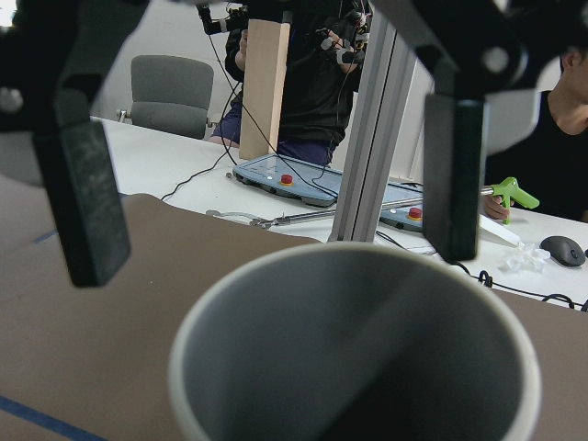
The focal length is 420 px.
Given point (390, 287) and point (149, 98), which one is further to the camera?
point (149, 98)

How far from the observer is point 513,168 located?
4.300ft

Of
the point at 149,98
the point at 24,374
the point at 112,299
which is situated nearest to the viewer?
the point at 24,374

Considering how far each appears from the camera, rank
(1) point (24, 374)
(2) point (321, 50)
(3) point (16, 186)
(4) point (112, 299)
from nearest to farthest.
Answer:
(1) point (24, 374) → (4) point (112, 299) → (3) point (16, 186) → (2) point (321, 50)

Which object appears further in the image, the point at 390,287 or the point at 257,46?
the point at 257,46

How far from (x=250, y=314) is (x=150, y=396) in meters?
0.30

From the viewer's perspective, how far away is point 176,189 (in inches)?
40.33

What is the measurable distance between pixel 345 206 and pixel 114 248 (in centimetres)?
48.5

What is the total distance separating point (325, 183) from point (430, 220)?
3.259 ft

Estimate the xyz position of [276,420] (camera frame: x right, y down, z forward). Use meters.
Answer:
(-0.006, 0.068, 0.144)

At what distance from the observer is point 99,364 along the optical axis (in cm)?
39.5

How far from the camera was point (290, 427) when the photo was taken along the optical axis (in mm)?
149

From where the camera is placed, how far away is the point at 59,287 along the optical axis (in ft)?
1.60

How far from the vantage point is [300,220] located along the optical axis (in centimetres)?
90.7

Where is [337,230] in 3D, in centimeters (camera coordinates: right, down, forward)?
(6.1, 1.6, 60.9)

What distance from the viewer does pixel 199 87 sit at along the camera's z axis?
2316 millimetres

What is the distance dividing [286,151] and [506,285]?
88.9cm

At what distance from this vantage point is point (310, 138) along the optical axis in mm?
1530

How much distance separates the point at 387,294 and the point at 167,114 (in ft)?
7.76

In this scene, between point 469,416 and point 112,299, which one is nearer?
point 469,416

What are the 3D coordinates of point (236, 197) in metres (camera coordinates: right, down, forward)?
(-0.141, -0.051, 1.024)

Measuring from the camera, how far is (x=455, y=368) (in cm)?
12.2

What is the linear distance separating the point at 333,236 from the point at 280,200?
1.452ft
